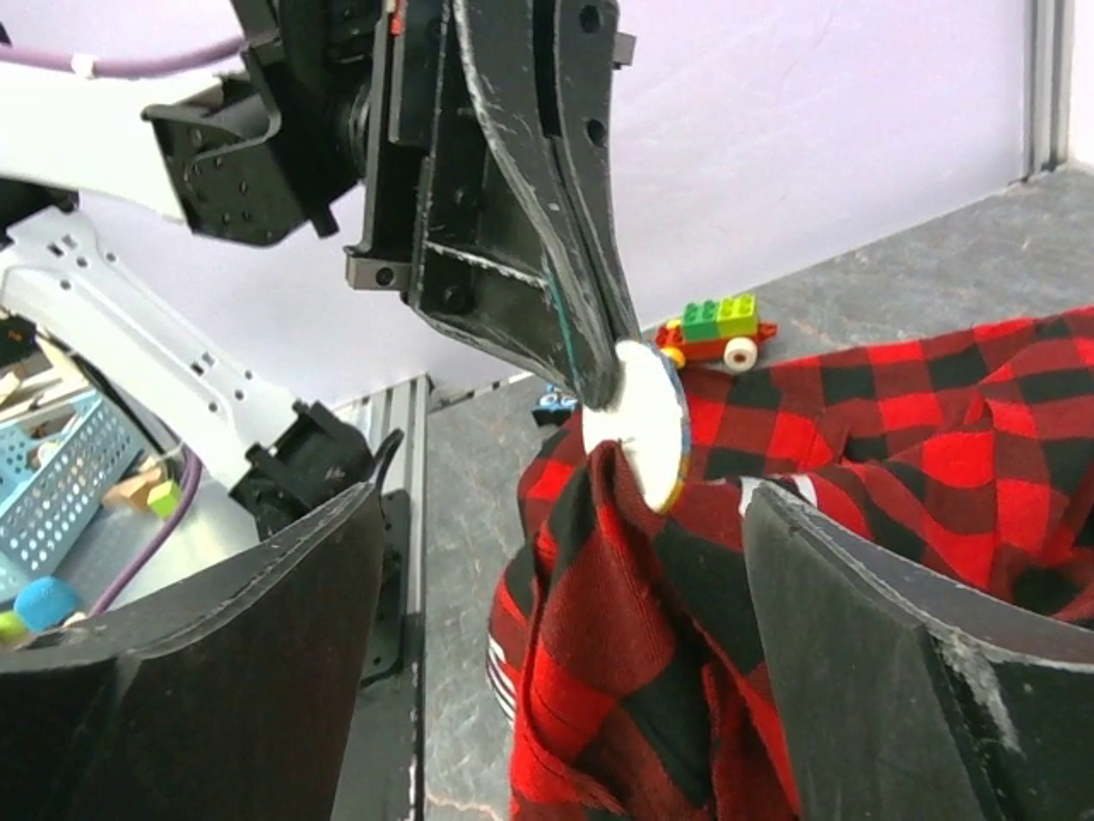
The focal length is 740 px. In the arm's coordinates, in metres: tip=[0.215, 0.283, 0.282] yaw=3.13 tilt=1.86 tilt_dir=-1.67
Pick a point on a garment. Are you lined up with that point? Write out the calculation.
Garment: at (597, 602)
Where the gripper would land if lowered straight down: (615, 622)
Gap right in the image ~ -0.003 m
Gap up in the image ~ 0.005 m
Image right, in the arm's axes = (cos(yaw), sin(yaw)) = (cos(3.13), sin(3.13)) = (-1.000, 0.012)
Image up, in the arm's axes = (-sin(yaw), cos(yaw)) = (-0.012, -1.000)
Move = gap right * image right + gap up * image up = -0.003 * (-1.000, 0.012) + 0.005 * (-0.012, -1.000) = (0.003, -0.005) m
Target = tip + move = (0.215, 0.283) + (0.003, -0.005) = (0.218, 0.278) m
Distance to move = sqrt(0.003**2 + (-0.005)**2) = 0.006 m
Lined up (within 0.02 m)? 0.006 < 0.02, so yes
